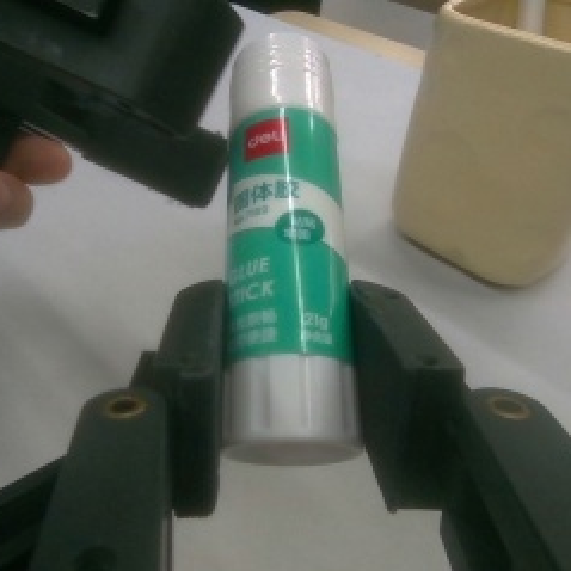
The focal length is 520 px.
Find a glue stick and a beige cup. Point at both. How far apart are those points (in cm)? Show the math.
Glue stick: pixel (287, 395), depth ≈ 7.2 cm
Beige cup: pixel (533, 106), depth ≈ 19.2 cm
Gap across the image ≈ 13.1 cm
Depth gap = 19.2 − 7.2 = 12.0 cm
Distance = √(gap across the image² + depth gap²) = √(13.1² + 12.0²) = 17.8 cm
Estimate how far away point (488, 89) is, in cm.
20.0
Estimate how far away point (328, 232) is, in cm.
8.6
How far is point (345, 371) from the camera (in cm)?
7.7
